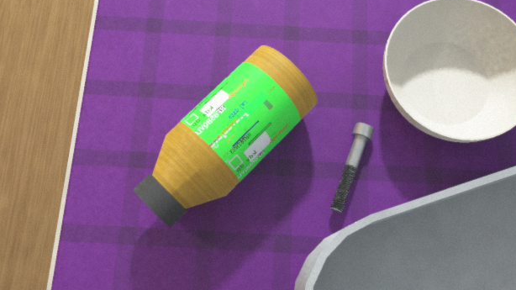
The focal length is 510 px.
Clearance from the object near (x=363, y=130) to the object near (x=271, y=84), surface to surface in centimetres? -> 3.0 centimetres
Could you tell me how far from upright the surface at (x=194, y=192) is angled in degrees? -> 37°
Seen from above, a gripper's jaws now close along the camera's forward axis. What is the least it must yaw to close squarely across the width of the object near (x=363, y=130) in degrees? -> 68°
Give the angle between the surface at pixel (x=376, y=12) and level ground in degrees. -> 0°
